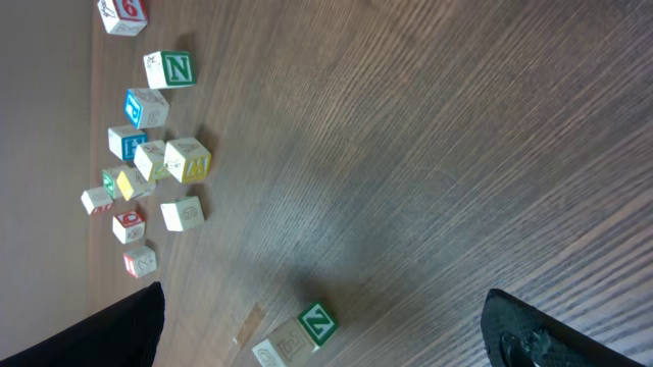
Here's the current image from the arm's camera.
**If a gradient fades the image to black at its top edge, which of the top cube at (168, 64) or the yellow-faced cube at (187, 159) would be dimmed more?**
the top cube

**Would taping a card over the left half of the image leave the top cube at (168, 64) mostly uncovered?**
no

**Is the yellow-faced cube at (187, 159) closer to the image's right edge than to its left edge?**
no

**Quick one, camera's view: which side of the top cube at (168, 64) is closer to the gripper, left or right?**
right

